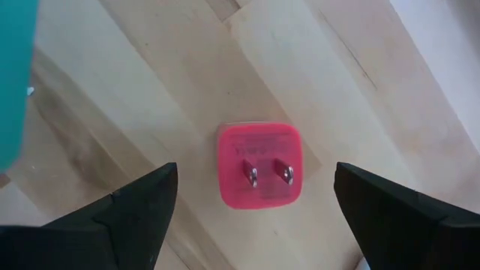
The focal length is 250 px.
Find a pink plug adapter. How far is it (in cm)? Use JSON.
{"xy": [260, 164], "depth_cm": 9.7}
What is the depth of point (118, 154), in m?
0.128
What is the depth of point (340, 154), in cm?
14.5
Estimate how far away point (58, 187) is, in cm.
12.5
